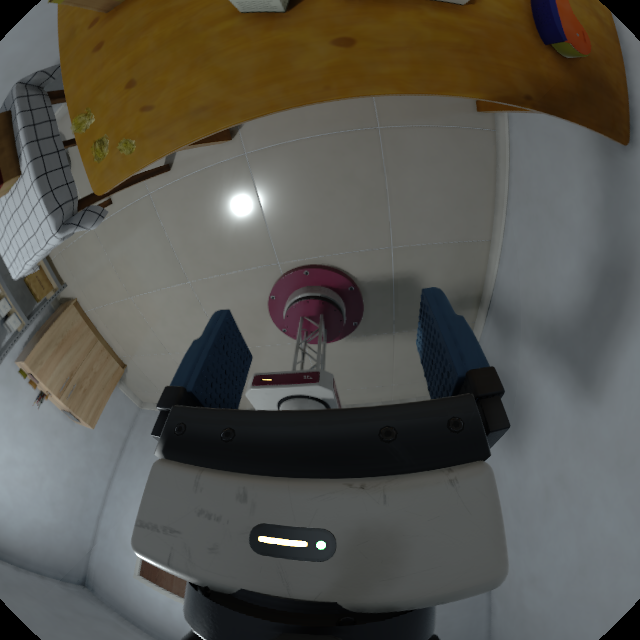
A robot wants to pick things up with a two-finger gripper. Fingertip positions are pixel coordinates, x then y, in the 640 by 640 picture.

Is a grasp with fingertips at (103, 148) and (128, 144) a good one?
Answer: No

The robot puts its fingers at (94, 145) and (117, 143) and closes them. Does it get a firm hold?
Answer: Yes

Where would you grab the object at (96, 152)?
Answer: [[97, 162], [116, 144]]

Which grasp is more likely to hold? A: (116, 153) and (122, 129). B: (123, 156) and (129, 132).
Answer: B

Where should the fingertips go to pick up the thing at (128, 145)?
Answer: [[127, 155], [133, 134]]

